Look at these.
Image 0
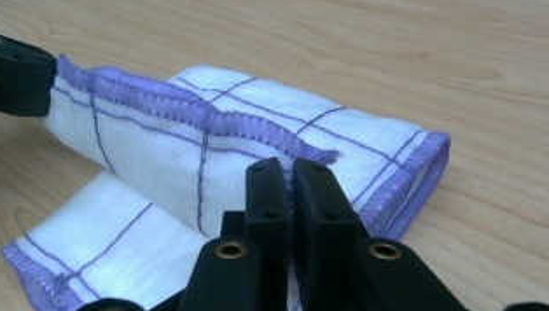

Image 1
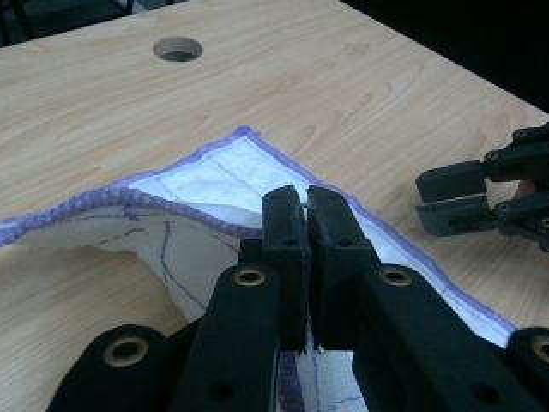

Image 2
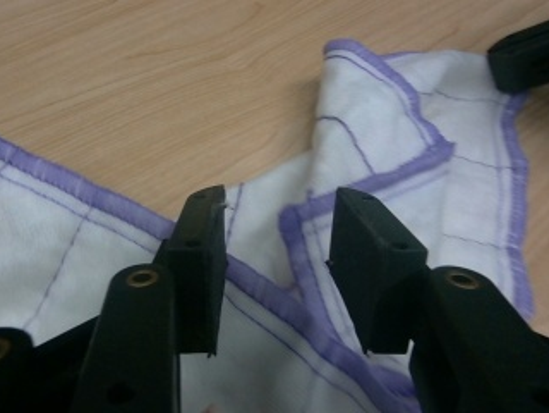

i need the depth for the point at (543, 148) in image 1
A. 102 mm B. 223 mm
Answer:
B
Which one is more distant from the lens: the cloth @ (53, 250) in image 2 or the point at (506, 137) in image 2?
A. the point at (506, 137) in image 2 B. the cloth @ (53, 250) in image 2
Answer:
A
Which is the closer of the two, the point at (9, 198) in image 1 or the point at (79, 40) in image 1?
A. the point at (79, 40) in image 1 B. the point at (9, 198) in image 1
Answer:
B
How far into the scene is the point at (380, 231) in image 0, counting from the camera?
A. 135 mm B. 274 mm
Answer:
A
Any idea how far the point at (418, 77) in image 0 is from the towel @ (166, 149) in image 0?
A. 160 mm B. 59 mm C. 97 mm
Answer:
A
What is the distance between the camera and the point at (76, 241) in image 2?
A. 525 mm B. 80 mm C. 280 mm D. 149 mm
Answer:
D
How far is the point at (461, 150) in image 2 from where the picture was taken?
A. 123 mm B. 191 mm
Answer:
B
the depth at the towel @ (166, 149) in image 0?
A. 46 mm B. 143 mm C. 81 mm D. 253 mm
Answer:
B
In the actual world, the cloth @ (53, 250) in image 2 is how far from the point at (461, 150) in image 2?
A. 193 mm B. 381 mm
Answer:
A
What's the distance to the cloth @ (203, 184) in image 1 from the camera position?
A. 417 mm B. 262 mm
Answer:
B
